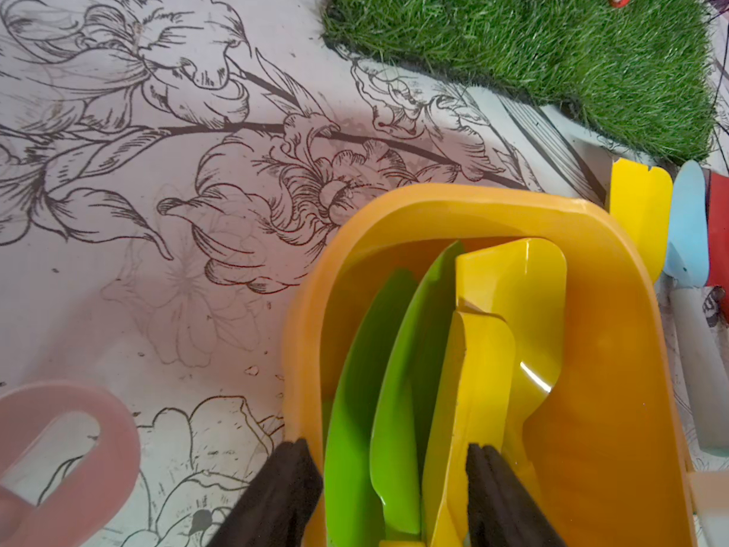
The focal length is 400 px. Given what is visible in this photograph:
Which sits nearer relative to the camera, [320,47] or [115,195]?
[115,195]

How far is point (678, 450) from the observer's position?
15.2 cm

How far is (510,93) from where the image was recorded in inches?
8.83

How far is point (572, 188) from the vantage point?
0.822 ft

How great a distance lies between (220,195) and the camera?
160 millimetres

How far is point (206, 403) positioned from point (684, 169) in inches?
13.46

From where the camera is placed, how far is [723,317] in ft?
1.029

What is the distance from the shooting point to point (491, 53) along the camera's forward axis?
0.662 ft

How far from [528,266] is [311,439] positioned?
104 millimetres

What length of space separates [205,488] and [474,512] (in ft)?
0.341

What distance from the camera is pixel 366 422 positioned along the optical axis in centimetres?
13.1

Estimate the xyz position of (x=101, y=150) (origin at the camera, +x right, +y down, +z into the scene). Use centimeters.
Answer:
(-9.2, -4.1, 14.5)

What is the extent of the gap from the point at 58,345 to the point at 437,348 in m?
0.122

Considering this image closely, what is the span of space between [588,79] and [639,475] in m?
0.201

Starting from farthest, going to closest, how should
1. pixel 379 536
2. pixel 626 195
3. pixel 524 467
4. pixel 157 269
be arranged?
pixel 626 195
pixel 524 467
pixel 157 269
pixel 379 536

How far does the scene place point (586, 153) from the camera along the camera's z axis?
0.850ft

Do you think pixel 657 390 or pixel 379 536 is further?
pixel 657 390

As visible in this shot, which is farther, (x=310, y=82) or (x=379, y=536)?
(x=310, y=82)

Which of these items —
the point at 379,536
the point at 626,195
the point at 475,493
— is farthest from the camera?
the point at 626,195

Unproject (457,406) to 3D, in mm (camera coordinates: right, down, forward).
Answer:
(30, 39, 127)

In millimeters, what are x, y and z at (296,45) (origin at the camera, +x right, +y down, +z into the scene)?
(-30, -98, 178)

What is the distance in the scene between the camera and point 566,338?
0.180 metres

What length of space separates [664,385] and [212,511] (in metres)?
0.176
